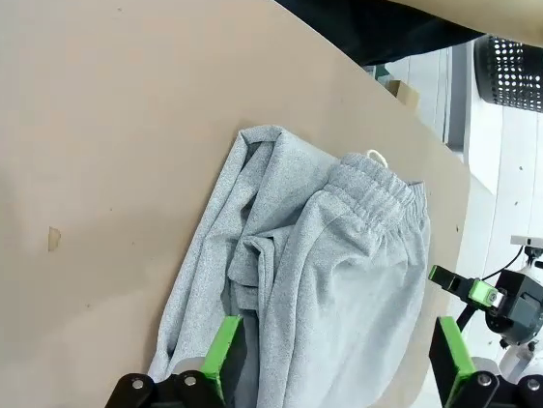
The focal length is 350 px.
Comparing pixel (182, 390) with pixel (94, 339), the object at greater depth is pixel (94, 339).
Comparing pixel (250, 4) with pixel (9, 364), the object at greater depth is pixel (250, 4).
Comparing pixel (439, 114) with pixel (191, 276), the object at greater depth is pixel (439, 114).
Along the camera's viewing axis, pixel (385, 402) is 53.4 centimetres out.
The distance separating pixel (191, 276) and pixel (439, 114) is roughly 173.2 centimetres.
The straight-line distance between pixel (182, 390) and pixel (385, 402) is 58.6 centimetres.
The straight-line distance between pixel (250, 4) and pixel (94, 339) is 23.7 centimetres.
